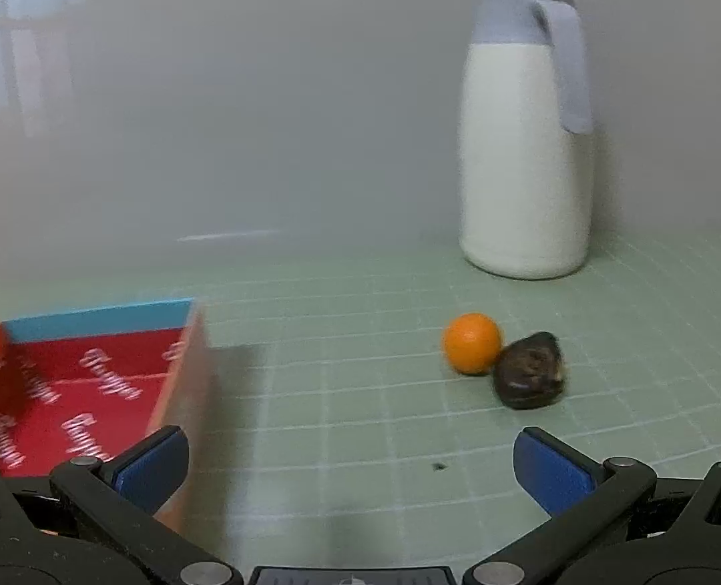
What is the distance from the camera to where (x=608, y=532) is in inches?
2.77

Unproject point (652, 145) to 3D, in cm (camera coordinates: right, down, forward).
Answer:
(35.3, -18.0, 51.0)

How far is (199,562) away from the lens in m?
0.06

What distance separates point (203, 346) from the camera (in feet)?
1.03

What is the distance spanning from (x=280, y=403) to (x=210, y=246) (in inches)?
11.78

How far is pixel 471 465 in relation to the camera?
247 millimetres

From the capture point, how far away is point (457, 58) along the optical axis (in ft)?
1.56

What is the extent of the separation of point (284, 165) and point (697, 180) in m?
0.52

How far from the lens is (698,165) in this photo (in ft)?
1.70

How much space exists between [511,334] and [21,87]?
1.978ft

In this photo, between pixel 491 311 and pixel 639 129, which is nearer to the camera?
pixel 491 311

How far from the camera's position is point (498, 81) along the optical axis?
38.0 centimetres

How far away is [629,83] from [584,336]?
13.29 inches

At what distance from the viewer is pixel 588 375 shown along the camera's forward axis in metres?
0.31

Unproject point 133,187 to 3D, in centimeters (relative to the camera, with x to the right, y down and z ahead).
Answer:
(-25.9, -12.2, 52.2)

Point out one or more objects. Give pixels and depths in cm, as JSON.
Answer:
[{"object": "red box", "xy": [40, 404], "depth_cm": 30.3}, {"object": "white jug", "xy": [527, 135], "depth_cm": 38.3}, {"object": "dark fruit", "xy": [527, 370], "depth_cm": 28.1}, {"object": "orange", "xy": [472, 342], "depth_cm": 30.3}]

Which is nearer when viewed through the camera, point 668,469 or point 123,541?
point 123,541

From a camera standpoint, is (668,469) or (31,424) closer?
(668,469)
